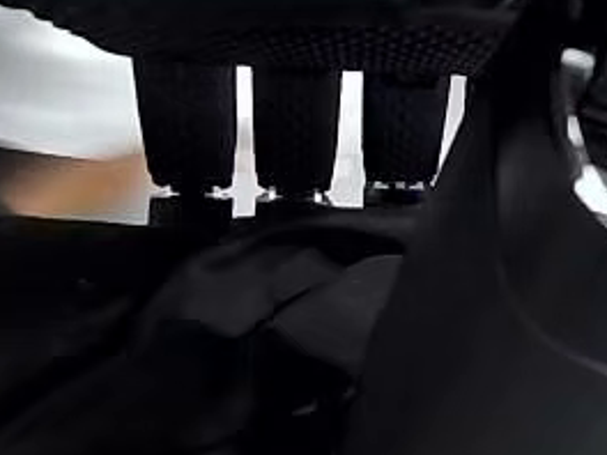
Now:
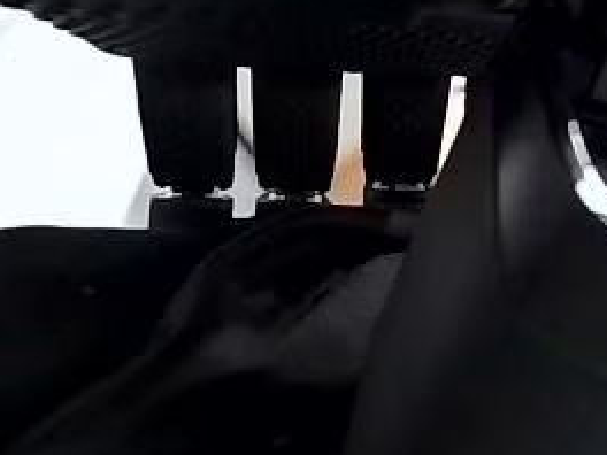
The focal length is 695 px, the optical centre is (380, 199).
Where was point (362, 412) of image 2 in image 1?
on the gripper
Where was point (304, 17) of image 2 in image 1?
on the gripper
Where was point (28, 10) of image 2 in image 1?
on the gripper
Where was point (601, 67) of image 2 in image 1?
on the gripper
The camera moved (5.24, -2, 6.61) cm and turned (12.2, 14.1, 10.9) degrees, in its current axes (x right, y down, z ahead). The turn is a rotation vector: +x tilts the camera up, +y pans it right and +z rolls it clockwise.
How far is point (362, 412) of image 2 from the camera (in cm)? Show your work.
In image 1: it moves with the camera, so can't triangulate
Depth by eye: about 9.3 cm
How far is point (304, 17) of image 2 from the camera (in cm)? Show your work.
In image 1: it moves with the camera, so can't triangulate
Depth by eye: about 8.1 cm
